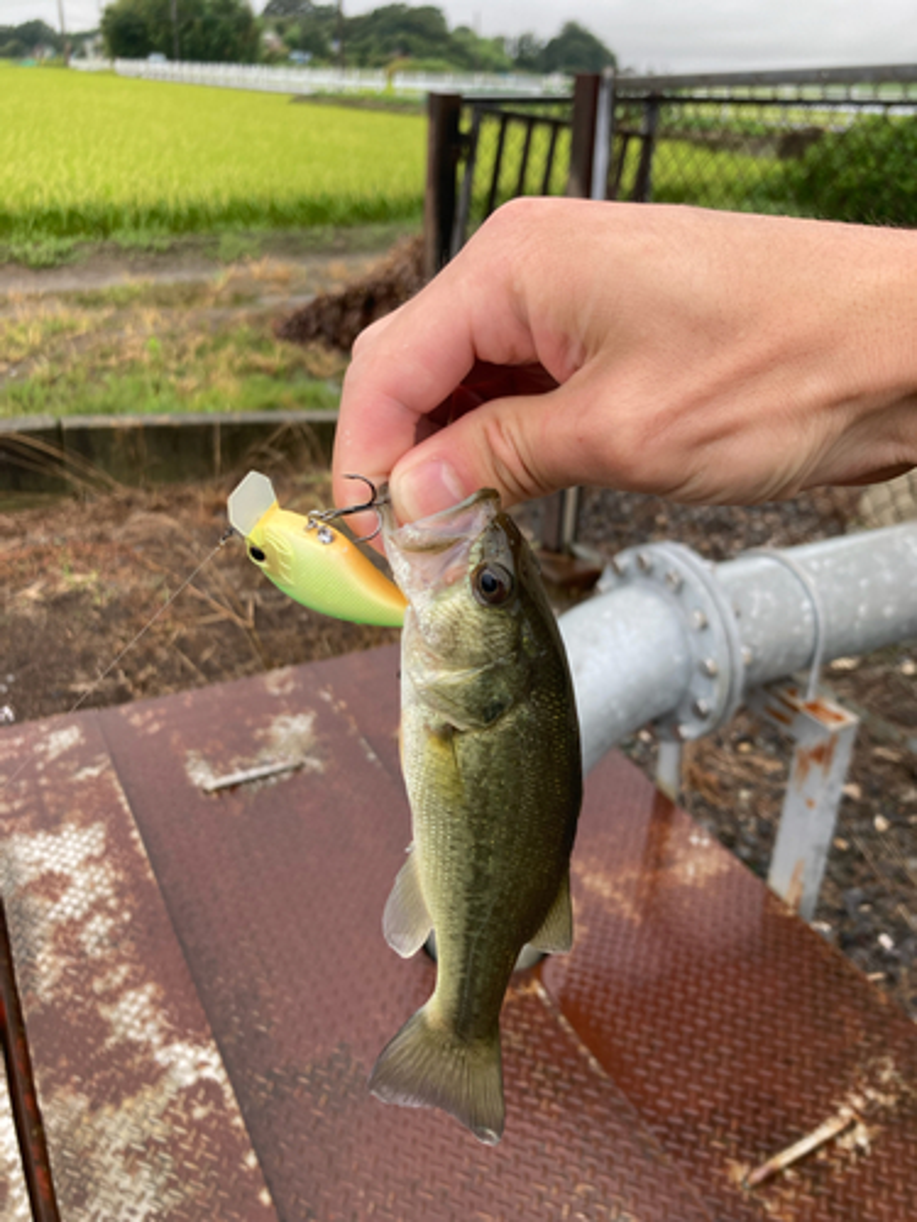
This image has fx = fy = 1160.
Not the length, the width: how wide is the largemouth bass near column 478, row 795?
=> 0.042 m.
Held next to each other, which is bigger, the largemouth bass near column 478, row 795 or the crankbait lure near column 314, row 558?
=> The largemouth bass.
